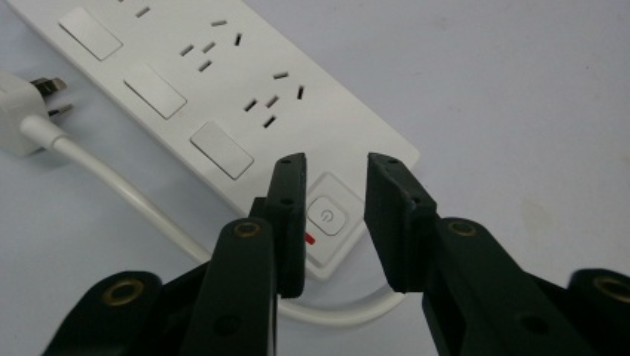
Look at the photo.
Confirm or deny: the power button seen at (327, 215) is wider than 3 centimetres. Reply YES or NO. -> NO
How long do you think the power button seen at (327, 215) is (cm)? No need to be exact. Just the number. -> 2
I need the actual distance from the power button seen at (327, 215) to the white plastic power strip seen at (208, 77), not the on-screen one. I need it in cm. No need to be exact. Just the number. -> 9
